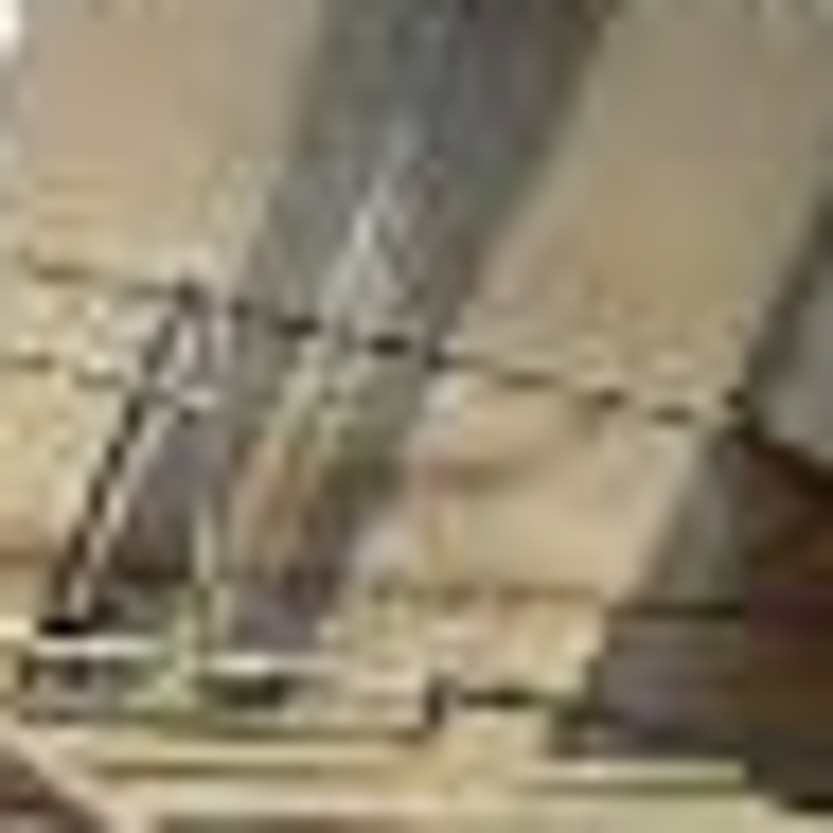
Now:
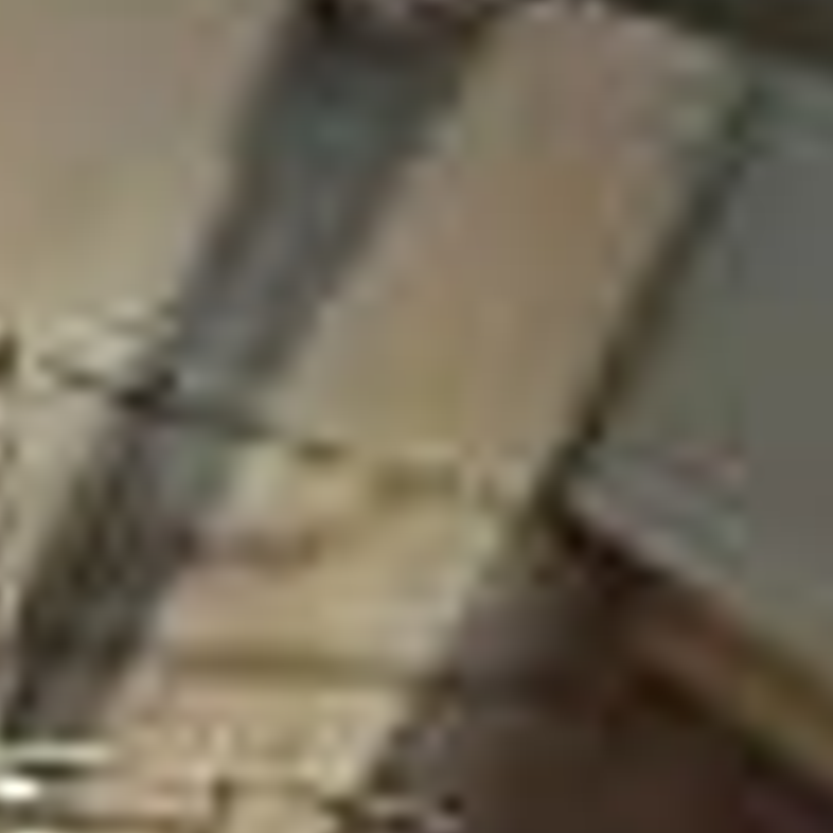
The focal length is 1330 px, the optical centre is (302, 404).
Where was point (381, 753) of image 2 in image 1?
[590, 658]
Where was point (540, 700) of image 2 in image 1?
[744, 609]
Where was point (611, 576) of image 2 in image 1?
[806, 489]
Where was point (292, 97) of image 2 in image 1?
[457, 24]
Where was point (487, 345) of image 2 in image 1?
[666, 268]
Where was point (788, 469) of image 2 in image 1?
out of view
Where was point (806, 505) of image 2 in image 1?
out of view
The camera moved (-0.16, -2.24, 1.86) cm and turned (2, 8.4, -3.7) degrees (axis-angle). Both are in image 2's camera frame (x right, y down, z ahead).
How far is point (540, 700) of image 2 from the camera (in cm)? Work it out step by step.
Match in image 1: (744, 609)
Lens distortion: too large to triangulate
Depth ≈ 180.4 cm
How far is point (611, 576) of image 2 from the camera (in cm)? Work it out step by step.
Match in image 1: (806, 489)
Lens distortion: too large to triangulate
Depth ≈ 176.4 cm
